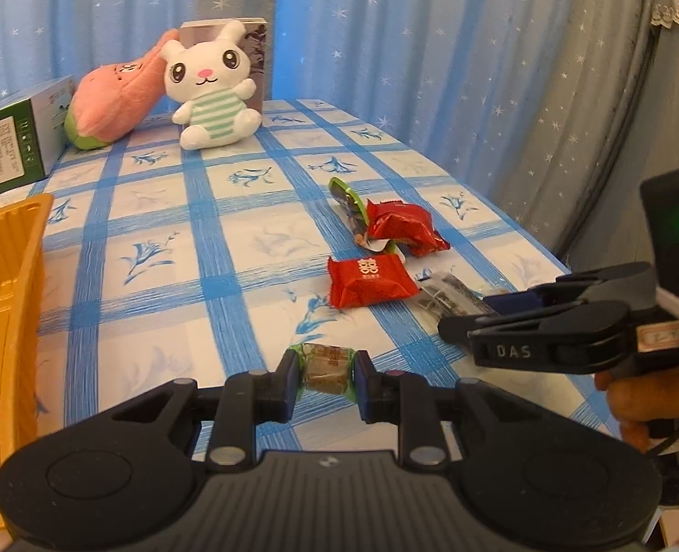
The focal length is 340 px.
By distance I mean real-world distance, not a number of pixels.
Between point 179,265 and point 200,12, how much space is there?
576mm

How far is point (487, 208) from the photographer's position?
16.45 inches

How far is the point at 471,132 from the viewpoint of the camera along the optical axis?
87.5 cm

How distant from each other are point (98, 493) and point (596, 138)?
1.32 m

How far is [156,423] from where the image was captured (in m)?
0.07

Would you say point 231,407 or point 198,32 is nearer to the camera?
point 231,407

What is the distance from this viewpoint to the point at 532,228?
113.1cm

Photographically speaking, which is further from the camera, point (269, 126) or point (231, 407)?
point (269, 126)

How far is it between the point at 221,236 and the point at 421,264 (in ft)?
0.61

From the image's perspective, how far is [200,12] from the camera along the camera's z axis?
487 mm

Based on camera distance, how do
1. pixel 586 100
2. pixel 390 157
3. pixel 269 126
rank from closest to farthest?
pixel 390 157 → pixel 269 126 → pixel 586 100

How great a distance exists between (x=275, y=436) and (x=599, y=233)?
121.6cm

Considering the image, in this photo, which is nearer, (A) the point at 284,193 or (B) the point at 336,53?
(A) the point at 284,193

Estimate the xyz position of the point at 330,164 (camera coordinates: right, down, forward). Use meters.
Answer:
(-0.011, -0.147, 0.434)

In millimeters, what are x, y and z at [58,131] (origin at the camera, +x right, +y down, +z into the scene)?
(-458, -238, 381)

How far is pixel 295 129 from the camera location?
53.0cm

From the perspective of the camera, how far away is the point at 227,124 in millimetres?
418

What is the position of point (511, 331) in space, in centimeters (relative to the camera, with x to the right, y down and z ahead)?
(8.9, 2.8, 15.9)

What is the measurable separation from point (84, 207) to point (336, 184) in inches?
11.34

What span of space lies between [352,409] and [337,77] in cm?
74.3

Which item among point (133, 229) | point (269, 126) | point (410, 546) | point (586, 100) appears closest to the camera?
point (410, 546)

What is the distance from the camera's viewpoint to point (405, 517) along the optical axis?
45mm

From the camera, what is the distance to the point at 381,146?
0.51 m
